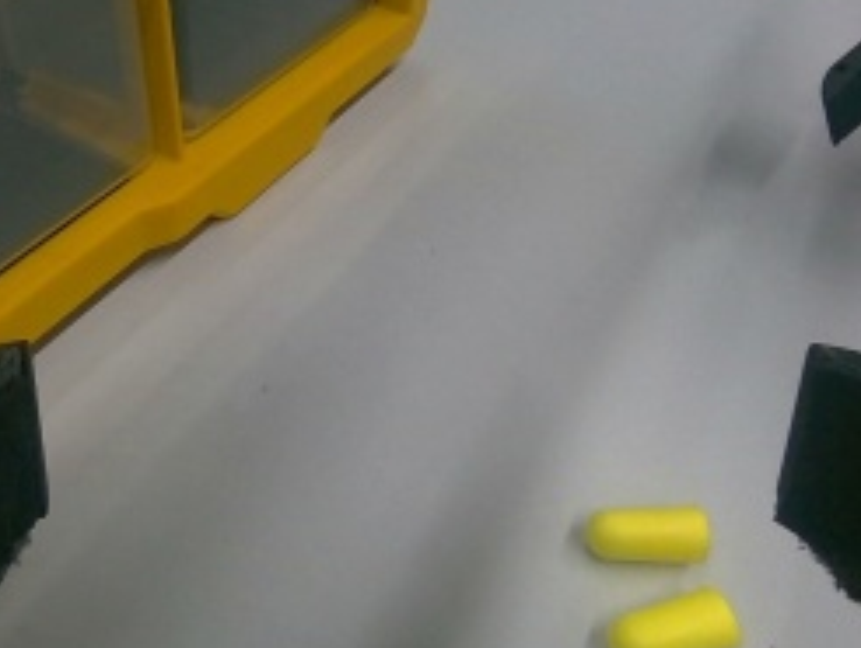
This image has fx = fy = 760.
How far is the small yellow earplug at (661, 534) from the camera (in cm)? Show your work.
Real size ≈ 2.6 cm
Edge pixels: (586, 534), (708, 534)
Size in pixels = 708 − 586 = 122 px
Distance = focal length × real size ÷ size in pixels = 760 × 2.6 ÷ 122 = 16.2 cm
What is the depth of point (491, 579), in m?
0.166
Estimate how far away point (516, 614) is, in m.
0.161
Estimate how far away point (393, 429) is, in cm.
18.9
